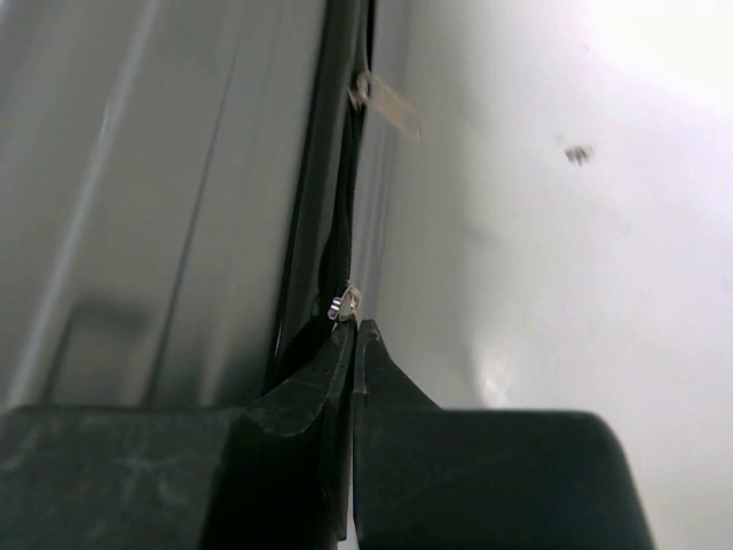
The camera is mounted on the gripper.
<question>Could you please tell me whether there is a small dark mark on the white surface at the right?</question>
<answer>Yes, there is a small dark mark on the white surface.</answer>
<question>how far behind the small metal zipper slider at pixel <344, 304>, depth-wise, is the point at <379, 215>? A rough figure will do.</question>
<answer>14 cm</answer>
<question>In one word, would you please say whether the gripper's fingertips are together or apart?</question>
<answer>Together</answer>
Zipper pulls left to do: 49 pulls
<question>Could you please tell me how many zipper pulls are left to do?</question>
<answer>There are 49 pulls left to do.</answer>
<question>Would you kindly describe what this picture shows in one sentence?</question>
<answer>A black gripper reaches toward a metal zipper slider along the edge of a shiny grey material, with a second slider farther up and a white surface to the right.</answer>
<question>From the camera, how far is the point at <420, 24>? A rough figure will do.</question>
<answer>35 cm</answer>
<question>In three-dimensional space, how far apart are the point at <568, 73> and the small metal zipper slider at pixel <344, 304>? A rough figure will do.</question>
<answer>24 cm</answer>
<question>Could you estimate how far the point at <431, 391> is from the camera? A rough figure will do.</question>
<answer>24 cm</answer>
